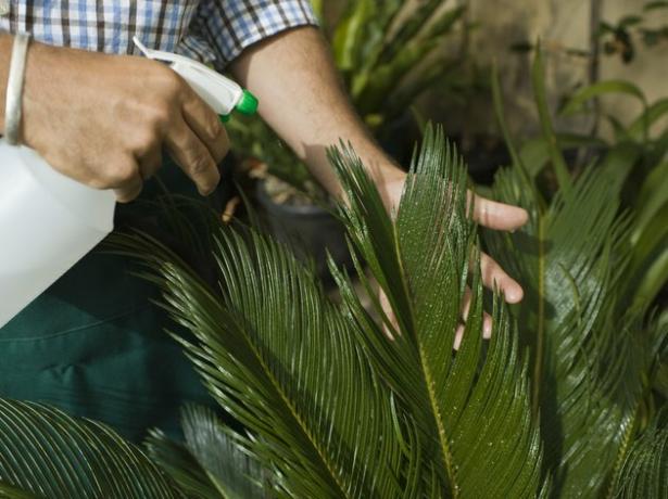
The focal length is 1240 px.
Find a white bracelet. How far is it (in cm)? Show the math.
Location: (15, 88)
Endpoints: (10, 143), (21, 34)
Apparent size = √((21 − 10)² + (143 − 34)²) = 110 px
Real size ≈ 6.5 cm
Distance from the camera = focal length × real size ÷ apparent size = 1240 × 6.5 ÷ 110 = 73.3 cm
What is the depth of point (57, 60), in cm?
74.3
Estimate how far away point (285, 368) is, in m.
0.859
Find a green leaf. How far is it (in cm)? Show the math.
Location: (432, 327)
Endpoints: (348, 151), (494, 496)
Apparent size = √((494 − 348)² + (496 − 151)²) = 375 px
Real size ≈ 25.9 cm
Distance from the camera = focal length × real size ÷ apparent size = 1240 × 25.9 ÷ 375 = 85.6 cm
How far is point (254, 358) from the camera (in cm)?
85.5
